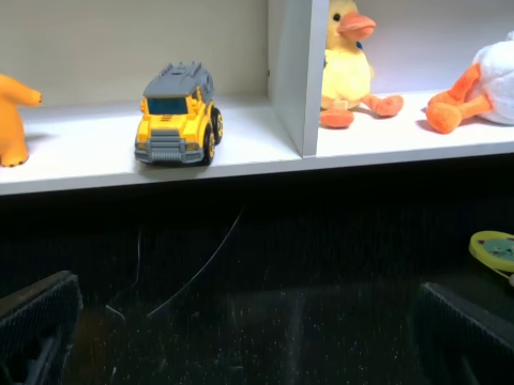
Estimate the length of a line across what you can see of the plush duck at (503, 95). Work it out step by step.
Real size ≈ 7.4 cm
Edge pixels: (499, 43), (506, 124)
Size in the image = sqrt((506 - 499)^2 + (124 - 43)^2) = 81 px
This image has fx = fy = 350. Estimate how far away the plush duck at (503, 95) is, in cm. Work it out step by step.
Depth = focal length * real size / size in the image = 350 * 7.4 / 81 = 32.0 cm
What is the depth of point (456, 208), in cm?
37.7
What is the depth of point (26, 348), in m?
0.08
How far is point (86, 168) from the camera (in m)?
0.30
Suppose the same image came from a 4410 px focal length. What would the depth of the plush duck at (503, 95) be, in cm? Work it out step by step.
Depth = focal length * real size / size in the image = 4410 * 7.4 / 81 = 402.9 cm
